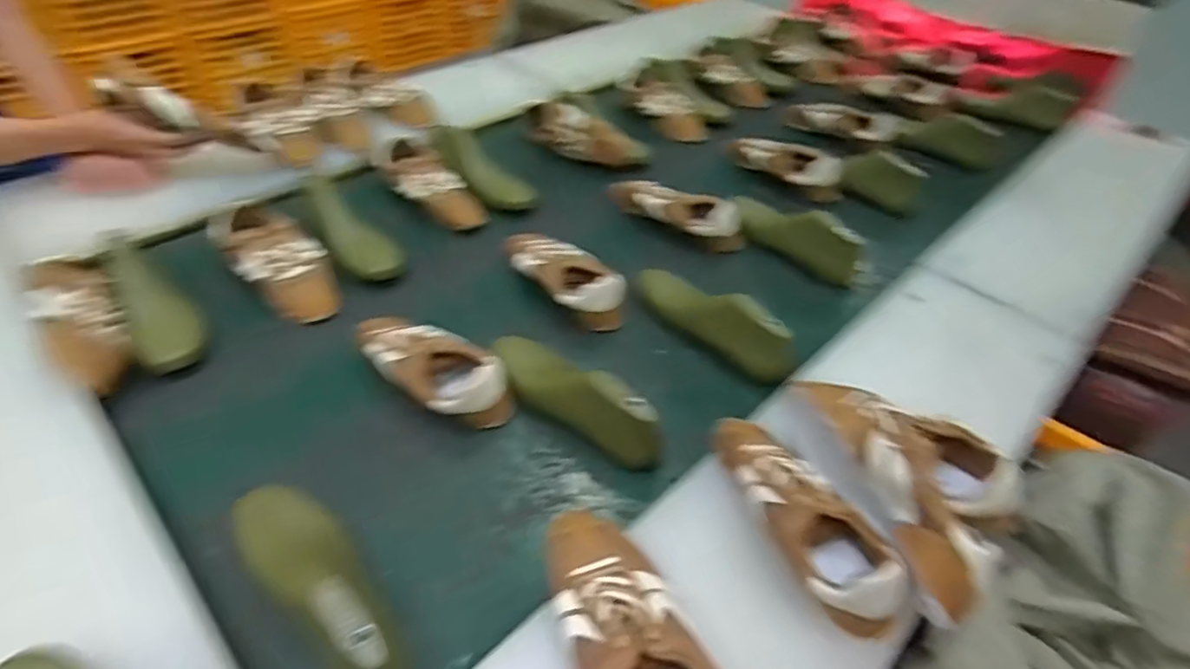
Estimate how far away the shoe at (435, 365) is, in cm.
78.0
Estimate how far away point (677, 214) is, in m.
1.030
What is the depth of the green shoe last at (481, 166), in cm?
110.3
